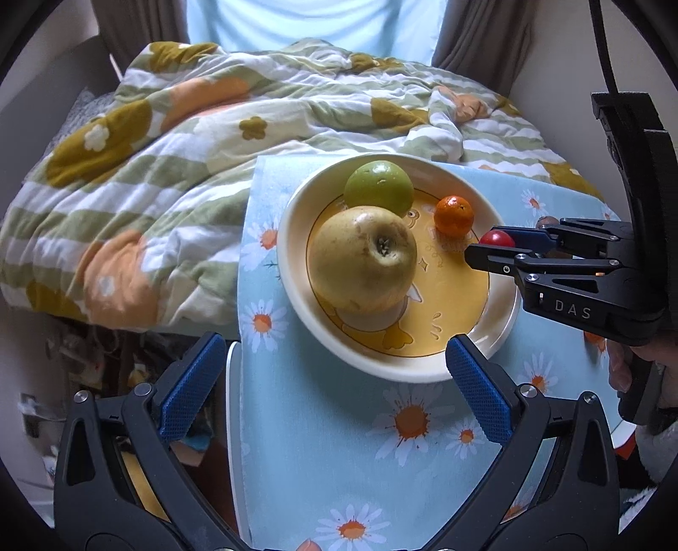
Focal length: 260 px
1. i need the depth for the red tomato at 497,239
[inches] Just the number.
6.4
2. Do you think the cream bowl at 293,271 or the small orange at 453,215 is closer to the camera?
cream bowl
3. Depth difference? the green apple at 379,186 vs. the yellow apple at 362,258. [inches] Just the number.
1.7
4. Tell me the distance from the viewpoint to point 209,249. [inches] Just the number.
15.2
5. i need the depth for point 299,198
[inches] Just the number.
7.8
6. Report the depth value at point 116,234. [inches] Just the number.
15.8
7. What's the range from the camera to point 418,97 in inches? Just the number.
28.1
